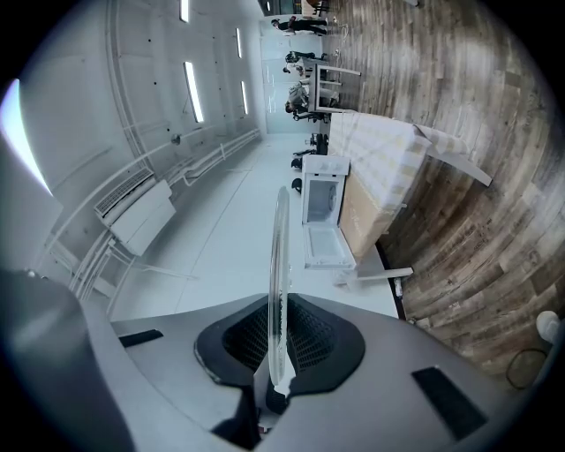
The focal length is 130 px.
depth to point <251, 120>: 4.44 m
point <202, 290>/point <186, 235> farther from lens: point <186, 235>
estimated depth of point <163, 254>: 1.38 m
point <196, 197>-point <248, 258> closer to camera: point <248, 258>
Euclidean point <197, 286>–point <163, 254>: 0.79 m
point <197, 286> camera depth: 1.11 m
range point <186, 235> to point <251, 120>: 5.25 m
